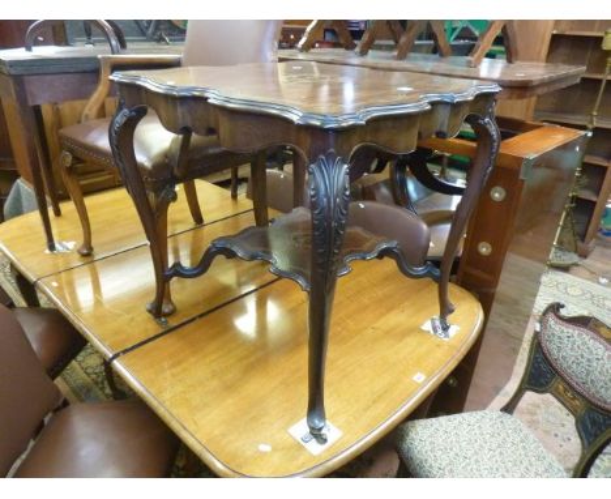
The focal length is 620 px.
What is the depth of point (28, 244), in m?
2.127
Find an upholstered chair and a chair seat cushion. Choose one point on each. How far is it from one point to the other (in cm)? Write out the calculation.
Upholstered chair: pixel (153, 133), depth: about 173.9 cm
Chair seat cushion: pixel (146, 148), depth: about 166.0 cm
Difference across the image: about 5.3 cm
Depth difference = 173.9 - 166.0 = 7.9 cm
Total distance = sqrt(difference across the image^2 + depth difference^2) = sqrt(5.3^2 + 7.9^2) = 9.5 cm
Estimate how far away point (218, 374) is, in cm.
150.2
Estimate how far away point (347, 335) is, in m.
1.663
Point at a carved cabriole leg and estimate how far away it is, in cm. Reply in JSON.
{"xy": [323, 271], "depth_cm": 114.4}
